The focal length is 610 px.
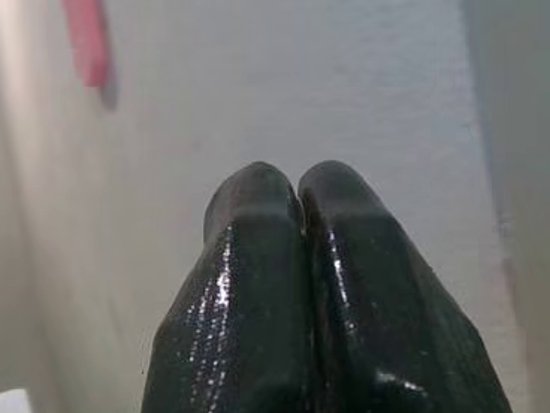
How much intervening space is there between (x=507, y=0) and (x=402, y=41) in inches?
1.65

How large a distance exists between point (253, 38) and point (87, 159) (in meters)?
0.450

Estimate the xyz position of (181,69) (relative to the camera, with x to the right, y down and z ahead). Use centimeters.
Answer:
(-5.8, -8.4, 36.3)

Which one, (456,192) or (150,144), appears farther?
(150,144)

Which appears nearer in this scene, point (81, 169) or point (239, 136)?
point (239, 136)

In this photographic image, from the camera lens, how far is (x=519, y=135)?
157mm

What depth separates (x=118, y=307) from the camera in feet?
2.328

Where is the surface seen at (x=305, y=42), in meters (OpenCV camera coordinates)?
(0.012, -0.065, 0.236)

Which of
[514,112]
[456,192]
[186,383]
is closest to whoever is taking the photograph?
[186,383]

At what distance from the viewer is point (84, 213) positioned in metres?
0.773

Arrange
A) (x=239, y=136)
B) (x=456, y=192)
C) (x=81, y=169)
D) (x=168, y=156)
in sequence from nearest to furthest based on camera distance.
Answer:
1. (x=456, y=192)
2. (x=239, y=136)
3. (x=168, y=156)
4. (x=81, y=169)

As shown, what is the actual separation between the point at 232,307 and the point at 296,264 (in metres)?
0.010

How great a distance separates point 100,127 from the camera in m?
0.579

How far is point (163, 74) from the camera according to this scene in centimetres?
39.6

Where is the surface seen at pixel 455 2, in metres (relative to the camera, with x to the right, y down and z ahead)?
(0.050, -0.057, 0.166)

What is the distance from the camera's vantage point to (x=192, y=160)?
38.6 cm

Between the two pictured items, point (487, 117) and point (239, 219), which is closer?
point (239, 219)

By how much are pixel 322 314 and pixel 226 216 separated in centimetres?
1.7

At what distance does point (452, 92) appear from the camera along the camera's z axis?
17.5 centimetres

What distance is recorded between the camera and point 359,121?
21.8 cm

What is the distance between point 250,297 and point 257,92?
22.8 cm

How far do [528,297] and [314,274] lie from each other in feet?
0.379

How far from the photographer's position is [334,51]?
22.2 cm
